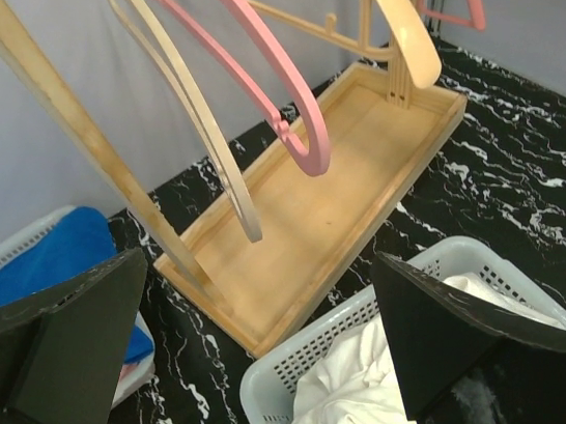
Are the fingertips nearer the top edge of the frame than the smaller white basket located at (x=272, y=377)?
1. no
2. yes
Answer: 2.
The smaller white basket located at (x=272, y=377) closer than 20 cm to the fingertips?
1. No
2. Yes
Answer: 1.
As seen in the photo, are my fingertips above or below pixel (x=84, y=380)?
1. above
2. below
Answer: 1.
